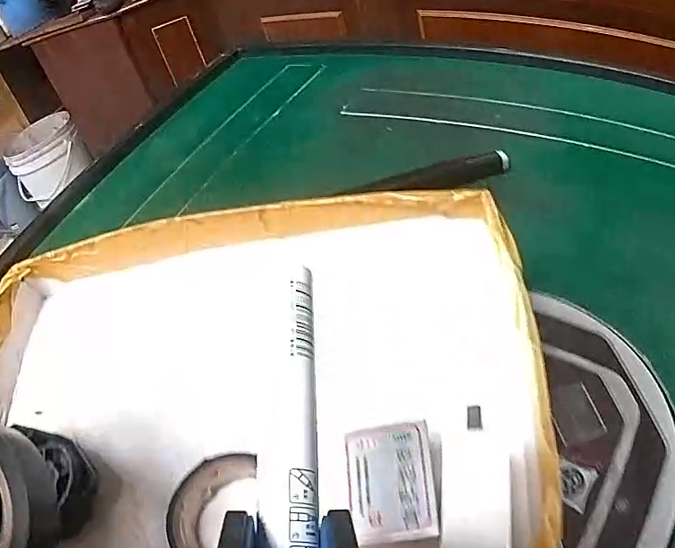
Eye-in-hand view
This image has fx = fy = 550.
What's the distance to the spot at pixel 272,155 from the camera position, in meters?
~0.440 m
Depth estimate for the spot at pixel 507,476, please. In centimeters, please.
~16.7 cm
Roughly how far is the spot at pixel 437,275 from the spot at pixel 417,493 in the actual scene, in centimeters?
~12.1 cm
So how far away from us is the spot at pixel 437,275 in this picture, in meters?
~0.270 m
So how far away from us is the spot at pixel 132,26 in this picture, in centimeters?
~130.0 cm
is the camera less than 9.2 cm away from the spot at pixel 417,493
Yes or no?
No
